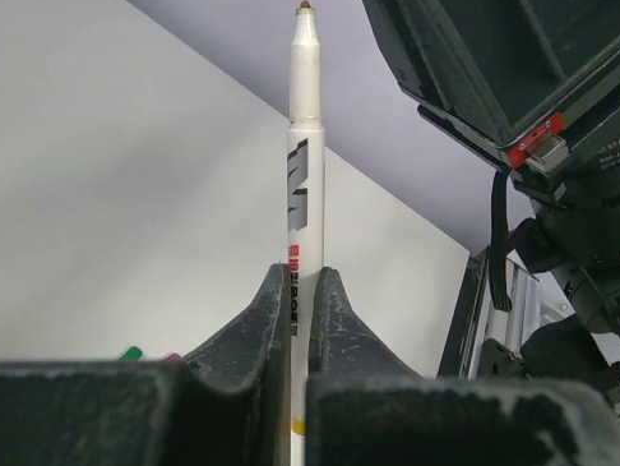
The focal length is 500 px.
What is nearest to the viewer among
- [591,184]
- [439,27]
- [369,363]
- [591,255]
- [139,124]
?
[369,363]

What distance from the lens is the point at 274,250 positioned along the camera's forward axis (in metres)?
0.530

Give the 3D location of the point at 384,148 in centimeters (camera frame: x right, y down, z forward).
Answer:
(10.8, -12.2, 71.7)

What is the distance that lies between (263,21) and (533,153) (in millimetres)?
633

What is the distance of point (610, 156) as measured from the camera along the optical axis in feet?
0.570

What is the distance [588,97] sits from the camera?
5.52 inches

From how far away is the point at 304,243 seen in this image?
0.137 meters

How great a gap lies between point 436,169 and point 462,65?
23.48 inches

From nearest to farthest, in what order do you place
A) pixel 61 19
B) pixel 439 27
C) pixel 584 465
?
pixel 584 465 < pixel 439 27 < pixel 61 19

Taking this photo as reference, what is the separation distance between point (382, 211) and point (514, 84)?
541 mm

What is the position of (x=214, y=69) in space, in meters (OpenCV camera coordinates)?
(-0.135, -0.233, 0.712)

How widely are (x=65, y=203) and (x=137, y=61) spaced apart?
0.269 m

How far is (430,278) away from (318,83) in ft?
1.732

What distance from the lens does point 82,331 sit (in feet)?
1.244

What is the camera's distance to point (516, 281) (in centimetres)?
71.1

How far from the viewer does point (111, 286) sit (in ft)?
1.358

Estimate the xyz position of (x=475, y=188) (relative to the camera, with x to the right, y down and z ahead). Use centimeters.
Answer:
(23.4, -6.3, 69.7)

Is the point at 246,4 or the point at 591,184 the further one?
the point at 246,4

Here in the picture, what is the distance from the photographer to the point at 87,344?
37.4cm

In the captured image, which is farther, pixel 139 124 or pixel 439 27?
pixel 139 124

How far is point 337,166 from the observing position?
2.284ft

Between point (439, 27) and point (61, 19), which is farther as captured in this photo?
point (61, 19)

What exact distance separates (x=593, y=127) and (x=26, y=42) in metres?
0.609
